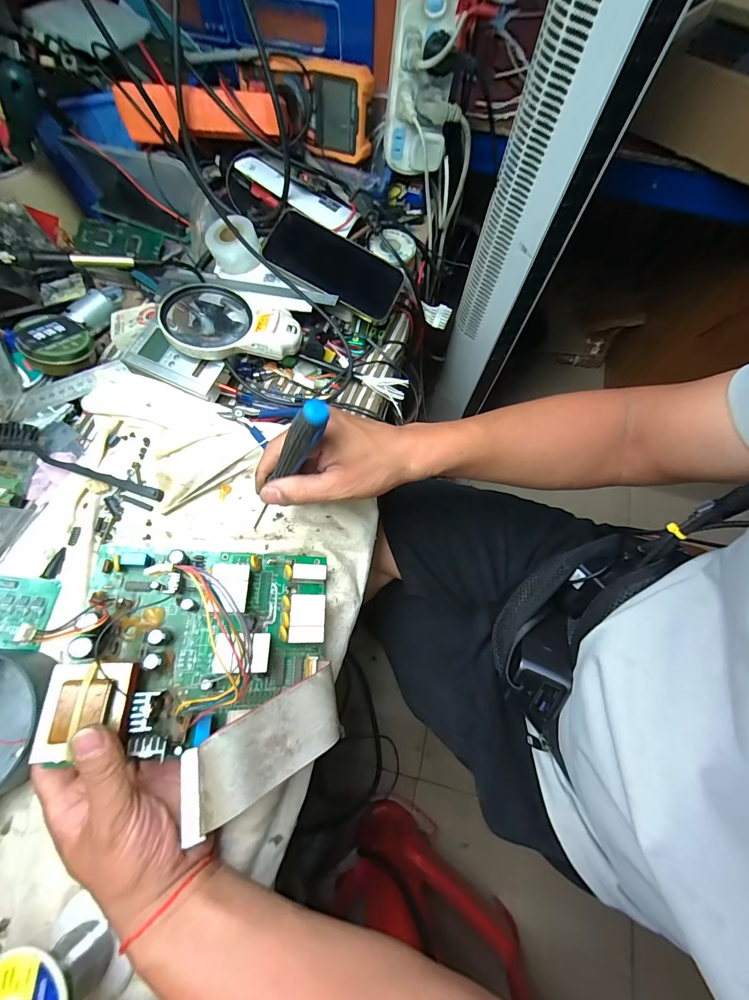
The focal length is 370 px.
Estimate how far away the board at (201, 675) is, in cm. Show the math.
Endpoints: (35, 729), (338, 727)
Real size ~ 24.0 cm
Apparent size = sqrt((338 - 35)**2 + (729 - 727)**2) = 303 px
Distance = focal length * real size / apparent size = 370 * 24.0 / 303 = 29.3 cm
